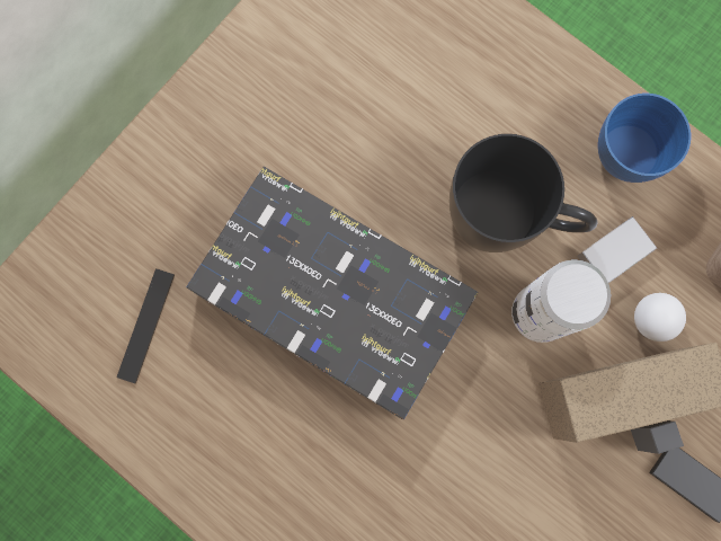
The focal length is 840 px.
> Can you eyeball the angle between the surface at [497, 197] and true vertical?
approx. 90 degrees
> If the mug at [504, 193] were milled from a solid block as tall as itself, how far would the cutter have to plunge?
approx. 8 centimetres
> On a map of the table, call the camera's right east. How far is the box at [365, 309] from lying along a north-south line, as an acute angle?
approx. 57 degrees
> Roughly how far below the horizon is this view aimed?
approx. 81 degrees
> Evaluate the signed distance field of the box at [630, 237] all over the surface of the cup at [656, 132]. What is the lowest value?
approx. 3 centimetres
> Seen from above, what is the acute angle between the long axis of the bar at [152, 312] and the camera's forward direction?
approx. 19 degrees
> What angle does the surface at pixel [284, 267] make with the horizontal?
approx. 0 degrees
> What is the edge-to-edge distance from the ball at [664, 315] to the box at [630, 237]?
approx. 3 centimetres
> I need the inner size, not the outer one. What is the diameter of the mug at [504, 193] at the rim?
approx. 9 centimetres
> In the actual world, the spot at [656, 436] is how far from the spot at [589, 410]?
approx. 7 centimetres
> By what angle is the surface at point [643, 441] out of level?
approx. 90 degrees
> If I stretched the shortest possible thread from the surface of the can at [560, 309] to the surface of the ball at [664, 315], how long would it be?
approx. 5 centimetres
